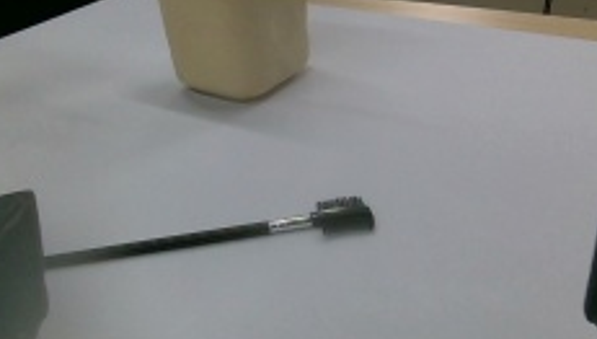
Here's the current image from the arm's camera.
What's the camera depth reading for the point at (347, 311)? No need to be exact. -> Roughly 23cm from the viewpoint.
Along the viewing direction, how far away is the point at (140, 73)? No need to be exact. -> It's 46cm away.
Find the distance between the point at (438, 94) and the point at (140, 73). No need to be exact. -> Just about 24cm.
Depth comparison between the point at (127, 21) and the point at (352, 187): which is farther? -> It's the point at (127, 21).
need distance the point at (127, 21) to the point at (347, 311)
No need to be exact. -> Somewhere around 47cm.
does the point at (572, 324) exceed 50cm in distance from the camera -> no
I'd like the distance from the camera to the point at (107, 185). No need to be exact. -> Roughly 32cm.
